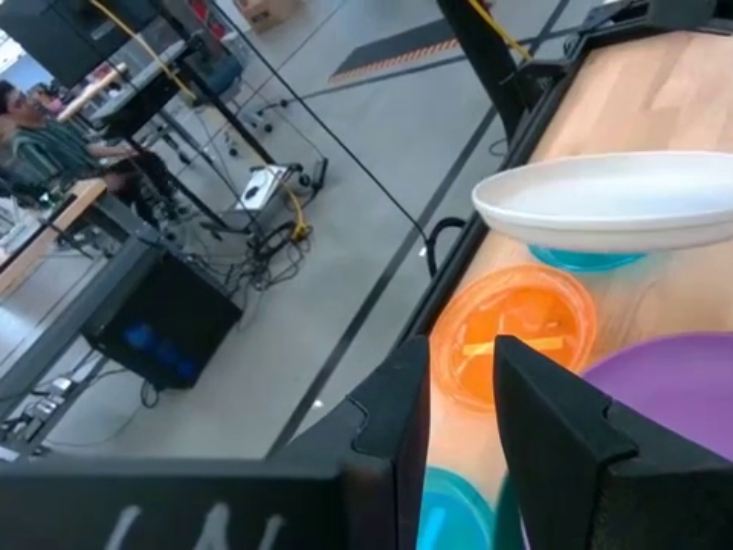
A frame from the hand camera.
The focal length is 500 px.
What distance separates the point at 310,281 from the camera (meters)?
2.49
Let me know the depth of the point at 71,382. (in meters)
2.59
In terms of distance to the camera, which is greater: the point at 692,66 or the point at 100,397?
point at 100,397
Say whether the point at 362,170 is located less than 6 m from the camera that shot this. True or false?
True.
Estimate how far from the lens the point at 283,156 is. (in meters)
3.72
What distance is the point at 542,437 from the camera at (meters)?
0.08
